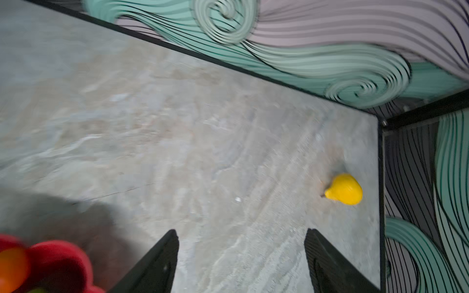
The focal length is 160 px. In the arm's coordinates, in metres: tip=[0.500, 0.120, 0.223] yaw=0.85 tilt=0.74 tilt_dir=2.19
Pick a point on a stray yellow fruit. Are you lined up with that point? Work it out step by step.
Stray yellow fruit: pixel (346, 191)
Going straight down, the gripper lands at: (215, 204)
Error right in the image ≈ 0.238 m
Error up in the image ≈ 0.020 m
Image right, in the arm's axes = (cos(yaw), sin(yaw)) = (cos(0.85), sin(0.85)) = (0.660, 0.751)
Image up, in the arm's axes = (-sin(yaw), cos(yaw)) = (-0.751, 0.660)
Move = error right · image right + error up · image up = 0.238 · (0.660, 0.751) + 0.020 · (-0.751, 0.660) = (0.142, 0.192) m
New position = tip + move = (0.500, 0.120) + (0.142, 0.192) = (0.642, 0.312) m
Length of the move = √(0.142² + 0.192²) = 0.239 m
Lined up (within 0.02 m)? 0.239 ≥ 0.02, so no
